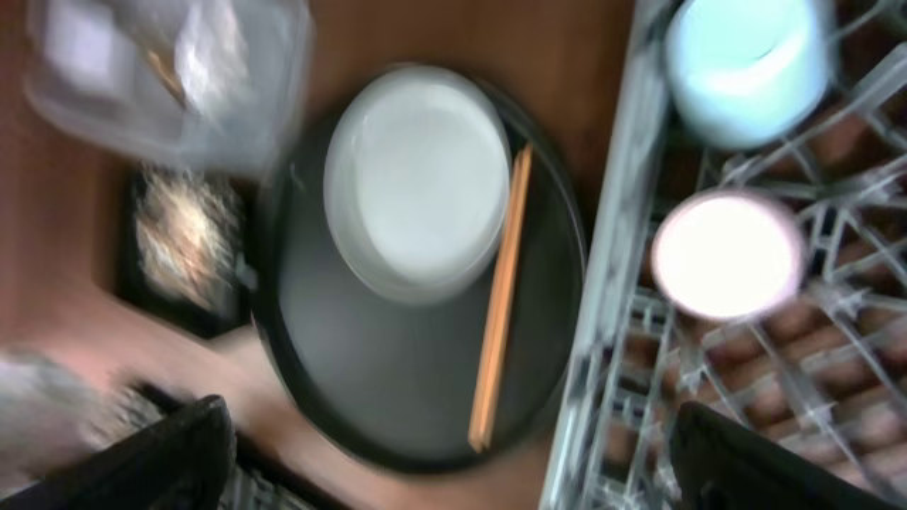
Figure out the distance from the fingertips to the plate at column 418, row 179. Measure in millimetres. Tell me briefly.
roughly 338 millimeters
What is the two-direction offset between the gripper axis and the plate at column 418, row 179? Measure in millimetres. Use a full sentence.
It's 30 millimeters left and 40 millimeters down in the gripper's frame.
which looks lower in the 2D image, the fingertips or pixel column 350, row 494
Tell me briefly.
In the 2D image, pixel column 350, row 494 appears lower than the fingertips.
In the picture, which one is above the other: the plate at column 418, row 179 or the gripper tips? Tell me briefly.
In the picture, the plate at column 418, row 179 is above the gripper tips.
